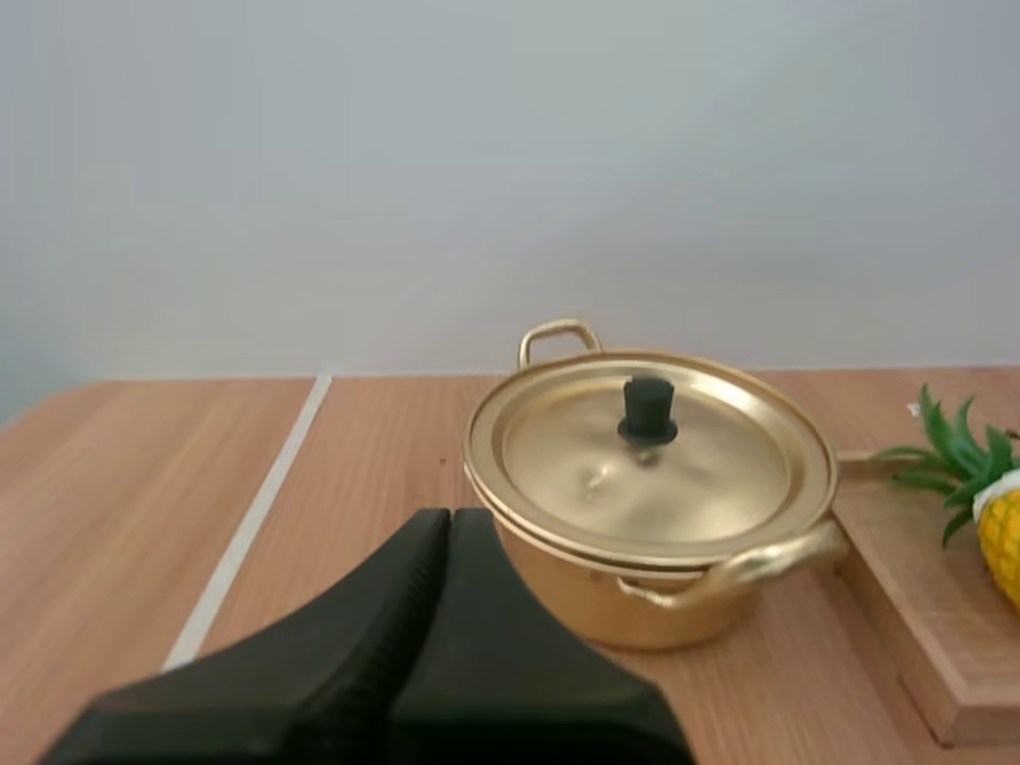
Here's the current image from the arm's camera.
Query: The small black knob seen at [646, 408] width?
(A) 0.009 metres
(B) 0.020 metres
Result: B
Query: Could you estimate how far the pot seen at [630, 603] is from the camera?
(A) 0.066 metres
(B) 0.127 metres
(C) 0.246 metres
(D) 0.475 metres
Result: C
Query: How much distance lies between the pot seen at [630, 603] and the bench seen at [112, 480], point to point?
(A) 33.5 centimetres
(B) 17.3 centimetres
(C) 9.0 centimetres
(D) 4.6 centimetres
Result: A
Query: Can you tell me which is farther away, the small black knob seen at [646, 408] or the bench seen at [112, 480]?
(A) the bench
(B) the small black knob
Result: A
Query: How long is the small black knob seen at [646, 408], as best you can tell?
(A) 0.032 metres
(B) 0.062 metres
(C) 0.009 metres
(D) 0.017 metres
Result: A
